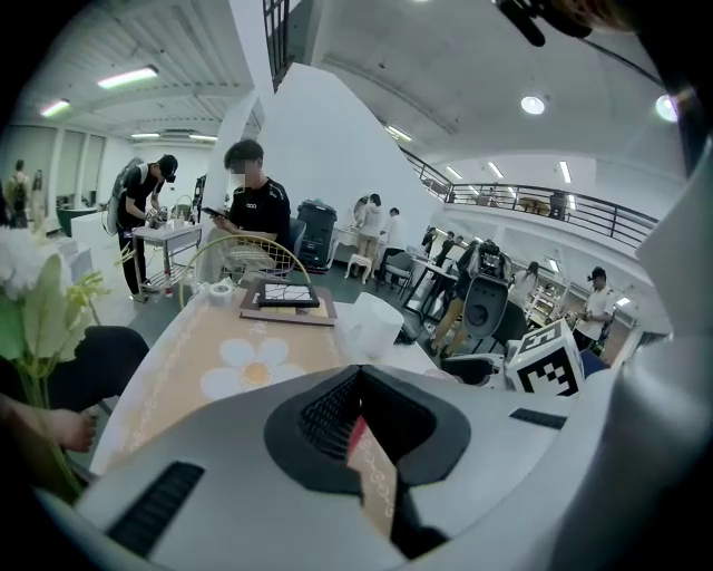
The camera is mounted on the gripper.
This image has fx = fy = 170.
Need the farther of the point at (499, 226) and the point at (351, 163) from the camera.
the point at (499, 226)

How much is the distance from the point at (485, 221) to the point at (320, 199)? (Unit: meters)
about 4.43m

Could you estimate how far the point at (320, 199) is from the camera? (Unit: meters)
about 2.72m

